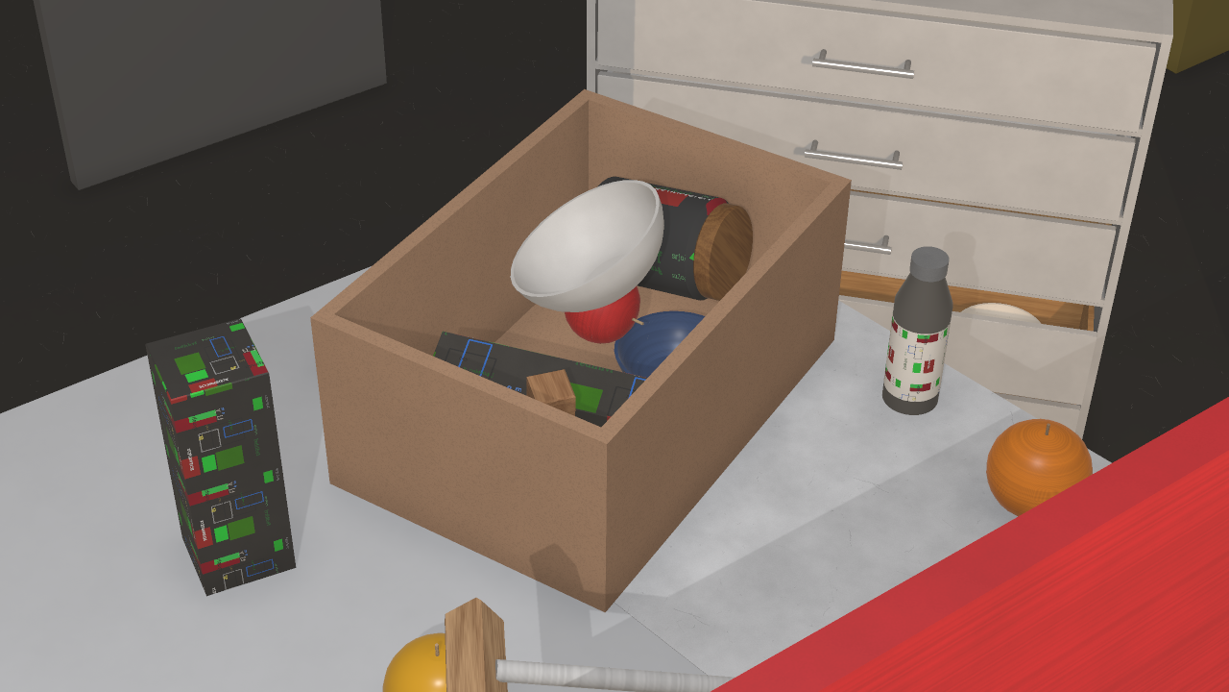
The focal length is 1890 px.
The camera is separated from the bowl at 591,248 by 1.58m.
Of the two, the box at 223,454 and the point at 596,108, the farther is the point at 596,108.
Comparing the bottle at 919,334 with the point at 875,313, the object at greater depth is the point at 875,313.
